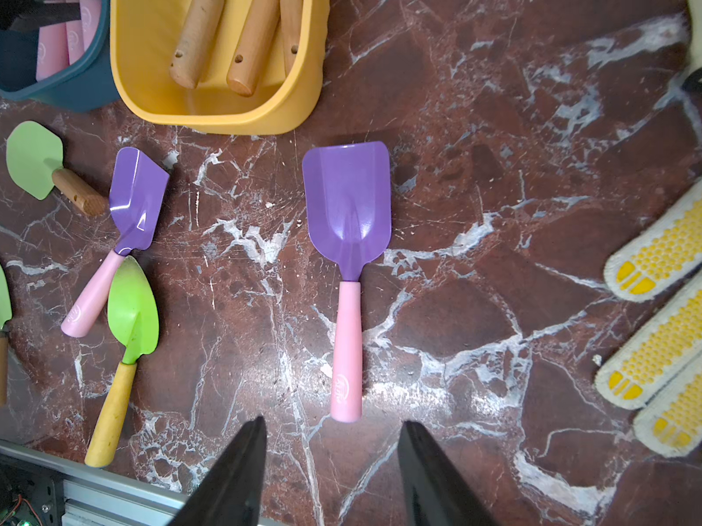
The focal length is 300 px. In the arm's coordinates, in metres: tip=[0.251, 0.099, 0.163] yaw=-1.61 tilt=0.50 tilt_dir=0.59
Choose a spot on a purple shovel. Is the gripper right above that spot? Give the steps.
Purple shovel: pixel (348, 213)
Where the gripper would land: (390, 317)
Error right in the picture ~ -0.035 m
Error up in the picture ~ 0.080 m
Picture right, in the arm's axes = (cos(yaw), sin(yaw)) = (cos(-1.61), sin(-1.61)) = (-0.039, -0.999)
Picture up, in the arm's axes = (-sin(yaw), cos(yaw)) = (0.999, -0.039)
Move = error right * picture right + error up * picture up = -0.035 * (-0.039, -0.999) + 0.080 * (0.999, -0.039) = (0.081, 0.032) m
Goal = tip + move = (0.251, 0.099) + (0.081, 0.032) = (0.332, 0.131) m
Length of the move = sqrt(0.081**2 + 0.032**2) = 0.087 m
Lined up (within 0.02 m)? 0.087 >= 0.02, so no
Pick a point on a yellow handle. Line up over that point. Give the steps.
Yellow handle: pixel (112, 414)
Where the gripper would land: (390, 317)
Error right in the picture ~ -0.287 m
Error up in the picture ~ -0.114 m
Picture right, in the arm's axes = (cos(yaw), sin(yaw)) = (cos(-1.61), sin(-1.61)) = (-0.039, -0.999)
Picture up, in the arm's axes = (-sin(yaw), cos(yaw)) = (0.999, -0.039)
Move = error right * picture right + error up * picture up = -0.287 * (-0.039, -0.999) + (-0.114) * (0.999, -0.039) = (-0.103, 0.291) m
Goal = tip + move = (0.251, 0.099) + (-0.103, 0.291) = (0.148, 0.390) m
Length of the move = sqrt((-0.103)**2 + 0.291**2) = 0.309 m
Already lined up (within 0.02 m)? 0.309 >= 0.02, so no
